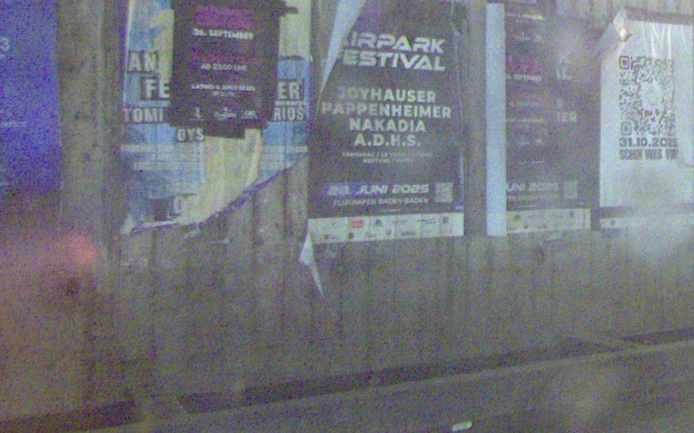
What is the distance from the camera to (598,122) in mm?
3238

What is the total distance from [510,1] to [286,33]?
2.97ft

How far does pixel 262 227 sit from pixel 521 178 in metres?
1.02

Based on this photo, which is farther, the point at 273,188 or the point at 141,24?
the point at 273,188

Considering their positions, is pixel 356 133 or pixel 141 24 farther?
pixel 356 133

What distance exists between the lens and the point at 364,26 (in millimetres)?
2794

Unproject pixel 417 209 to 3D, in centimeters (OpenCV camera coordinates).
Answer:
(26, -2, 291)

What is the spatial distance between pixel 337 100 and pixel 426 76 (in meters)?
0.35

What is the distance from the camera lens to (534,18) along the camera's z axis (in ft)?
10.0

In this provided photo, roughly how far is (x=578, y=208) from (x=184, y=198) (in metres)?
1.54

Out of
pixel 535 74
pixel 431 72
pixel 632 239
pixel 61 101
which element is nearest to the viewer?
pixel 61 101

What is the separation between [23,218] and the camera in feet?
8.09

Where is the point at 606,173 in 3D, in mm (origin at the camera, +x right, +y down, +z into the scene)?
(1085, -168, 3257)

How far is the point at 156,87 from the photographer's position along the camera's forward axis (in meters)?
2.56

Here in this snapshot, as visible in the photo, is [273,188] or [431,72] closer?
[273,188]

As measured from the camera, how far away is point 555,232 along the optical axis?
318 centimetres

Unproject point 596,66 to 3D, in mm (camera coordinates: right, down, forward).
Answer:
(1036, -596, 3215)

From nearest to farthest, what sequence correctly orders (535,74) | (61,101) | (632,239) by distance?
(61,101), (535,74), (632,239)

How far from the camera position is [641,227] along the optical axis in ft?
11.0

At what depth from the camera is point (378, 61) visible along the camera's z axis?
2829mm

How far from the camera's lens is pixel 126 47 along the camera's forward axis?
2.52 metres

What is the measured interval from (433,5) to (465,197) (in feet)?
2.27

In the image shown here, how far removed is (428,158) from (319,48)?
54cm
